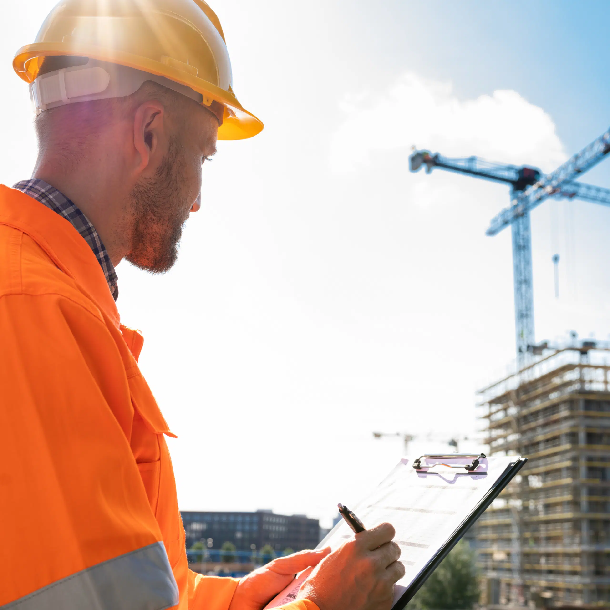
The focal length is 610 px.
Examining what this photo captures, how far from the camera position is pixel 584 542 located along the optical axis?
42594 millimetres

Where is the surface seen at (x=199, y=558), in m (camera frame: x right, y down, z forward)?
(-10.02, 24.08, 57.69)

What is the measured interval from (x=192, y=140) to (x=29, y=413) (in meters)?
0.82

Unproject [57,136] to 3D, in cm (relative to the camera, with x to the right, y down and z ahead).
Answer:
(-52, -35, 127)

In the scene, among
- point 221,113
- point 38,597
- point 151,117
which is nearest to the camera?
point 38,597

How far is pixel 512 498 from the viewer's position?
52750 millimetres

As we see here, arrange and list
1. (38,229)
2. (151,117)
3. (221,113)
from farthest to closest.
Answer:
(221,113) → (151,117) → (38,229)

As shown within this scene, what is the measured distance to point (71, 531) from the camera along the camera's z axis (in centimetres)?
77

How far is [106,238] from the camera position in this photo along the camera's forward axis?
130 cm

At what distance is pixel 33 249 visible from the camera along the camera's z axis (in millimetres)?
986

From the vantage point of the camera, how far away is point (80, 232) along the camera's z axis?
123 centimetres

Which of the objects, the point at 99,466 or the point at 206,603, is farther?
the point at 206,603

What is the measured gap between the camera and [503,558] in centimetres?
5294

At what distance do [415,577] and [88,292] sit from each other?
89cm

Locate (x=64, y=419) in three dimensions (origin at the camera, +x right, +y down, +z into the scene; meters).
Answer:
(-0.32, 0.15, 0.82)

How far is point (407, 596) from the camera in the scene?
1279mm

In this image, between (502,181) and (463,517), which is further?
(502,181)

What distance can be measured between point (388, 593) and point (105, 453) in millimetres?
740

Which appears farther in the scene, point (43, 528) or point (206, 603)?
point (206, 603)

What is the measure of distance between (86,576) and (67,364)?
276mm

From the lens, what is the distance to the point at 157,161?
1.33 meters

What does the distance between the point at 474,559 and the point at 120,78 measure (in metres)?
53.3

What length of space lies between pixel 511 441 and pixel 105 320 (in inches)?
2242
